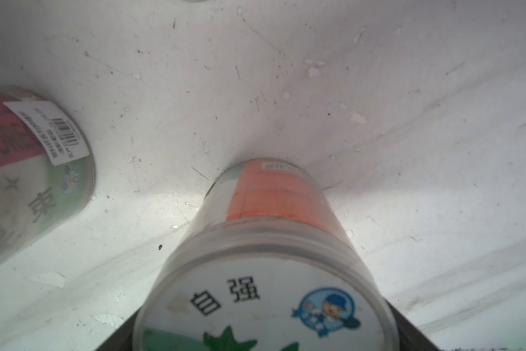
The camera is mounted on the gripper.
Q: Is the carrot-lidded seed container at <240, 291> left or right of the gripper, and by how much (centimetres)?
A: 0.6cm left
Q: Q: Based on the wrist camera image, which vertical direction must the end effector shift to point directly at the carrot-lidded seed container at <240, 291>?
A: up
